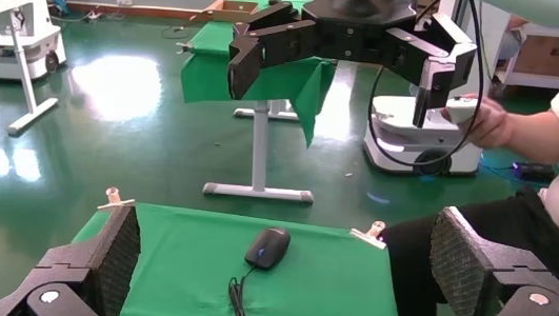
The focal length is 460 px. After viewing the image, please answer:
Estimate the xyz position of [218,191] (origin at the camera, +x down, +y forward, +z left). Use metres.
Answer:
(0.164, 2.223, 0.301)

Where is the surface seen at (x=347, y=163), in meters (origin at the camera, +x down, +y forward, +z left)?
(0.037, 2.597, -0.379)

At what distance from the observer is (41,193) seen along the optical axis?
2.19 meters

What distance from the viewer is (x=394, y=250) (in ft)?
2.88

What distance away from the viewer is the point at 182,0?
5.22 meters

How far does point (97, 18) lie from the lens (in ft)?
16.95

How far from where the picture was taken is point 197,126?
2.95 metres

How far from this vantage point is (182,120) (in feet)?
9.91

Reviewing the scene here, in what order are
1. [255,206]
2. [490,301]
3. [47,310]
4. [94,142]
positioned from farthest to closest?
[94,142], [255,206], [490,301], [47,310]

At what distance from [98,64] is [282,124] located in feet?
6.10

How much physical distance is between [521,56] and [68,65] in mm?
3511

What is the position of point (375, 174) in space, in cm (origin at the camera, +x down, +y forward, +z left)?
(9.3, 252.6, -51.7)

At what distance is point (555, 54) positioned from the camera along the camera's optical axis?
134.88 inches

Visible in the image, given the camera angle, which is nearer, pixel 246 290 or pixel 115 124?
pixel 246 290

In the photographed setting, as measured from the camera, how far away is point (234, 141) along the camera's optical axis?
281.6cm

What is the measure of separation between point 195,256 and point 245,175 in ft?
5.40

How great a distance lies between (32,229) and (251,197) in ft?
3.28

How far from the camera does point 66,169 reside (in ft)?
7.87

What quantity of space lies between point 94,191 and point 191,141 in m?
0.71

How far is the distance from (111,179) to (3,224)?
550 millimetres

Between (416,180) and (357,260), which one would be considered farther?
(416,180)

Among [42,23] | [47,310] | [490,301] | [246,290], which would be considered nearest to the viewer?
[47,310]

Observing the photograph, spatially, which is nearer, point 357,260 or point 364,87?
point 357,260
